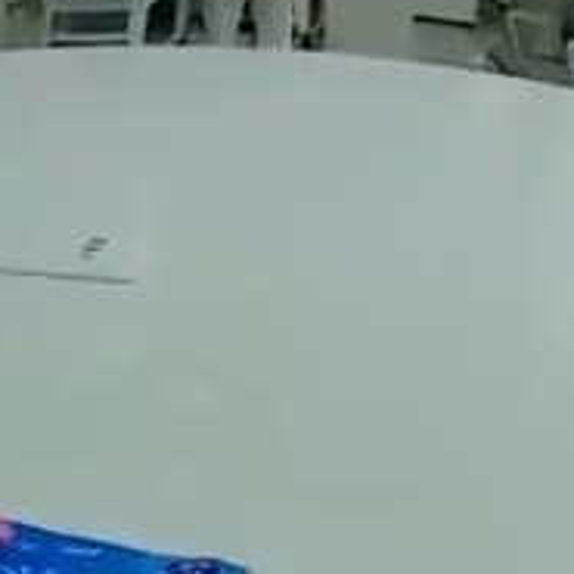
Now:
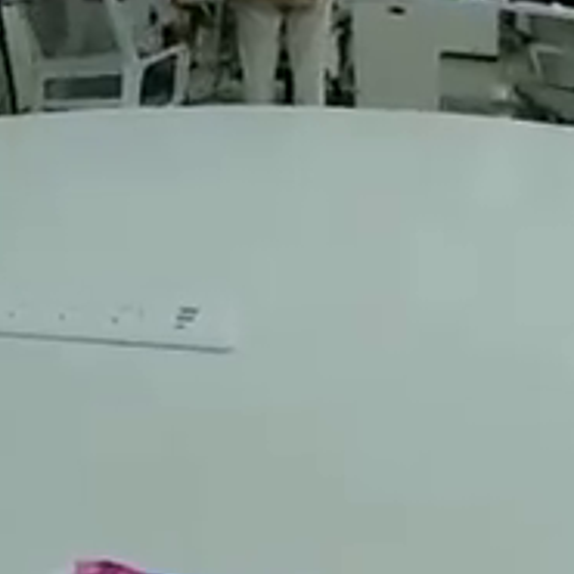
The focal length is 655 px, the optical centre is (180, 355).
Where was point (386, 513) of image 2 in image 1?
[282, 466]
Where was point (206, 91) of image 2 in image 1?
[178, 38]
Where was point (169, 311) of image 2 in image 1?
[76, 241]
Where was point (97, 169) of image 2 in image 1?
[33, 105]
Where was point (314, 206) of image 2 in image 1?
[250, 144]
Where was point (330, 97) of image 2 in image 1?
[294, 50]
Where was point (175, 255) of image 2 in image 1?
[94, 189]
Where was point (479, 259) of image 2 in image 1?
[420, 202]
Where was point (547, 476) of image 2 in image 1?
[474, 434]
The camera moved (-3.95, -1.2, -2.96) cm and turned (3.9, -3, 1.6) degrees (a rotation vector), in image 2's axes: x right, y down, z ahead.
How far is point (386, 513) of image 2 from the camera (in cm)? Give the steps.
In image 1: (282, 466)
Lens distortion: too large to triangulate
Depth by eye ≈ 29.9 cm
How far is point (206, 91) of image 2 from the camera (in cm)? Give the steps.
In image 1: (178, 38)
Lens distortion: too large to triangulate
Depth by eye ≈ 273.6 cm
